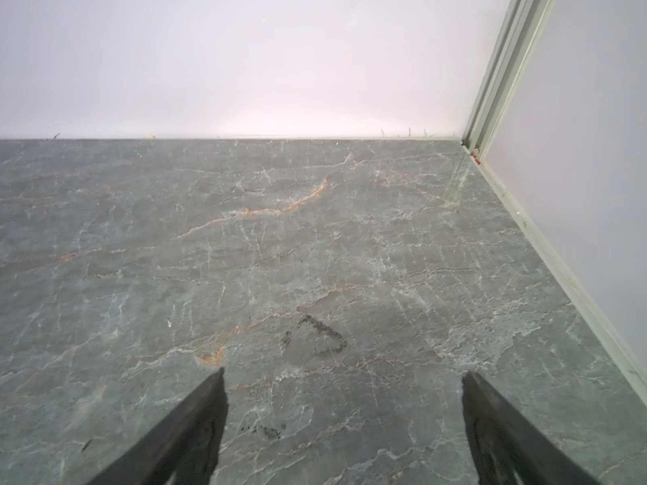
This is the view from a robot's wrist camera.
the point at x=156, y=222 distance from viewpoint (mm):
302
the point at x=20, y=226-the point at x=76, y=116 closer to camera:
point at x=20, y=226
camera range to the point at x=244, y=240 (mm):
283
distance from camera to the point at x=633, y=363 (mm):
199
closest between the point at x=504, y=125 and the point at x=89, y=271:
point at x=89, y=271
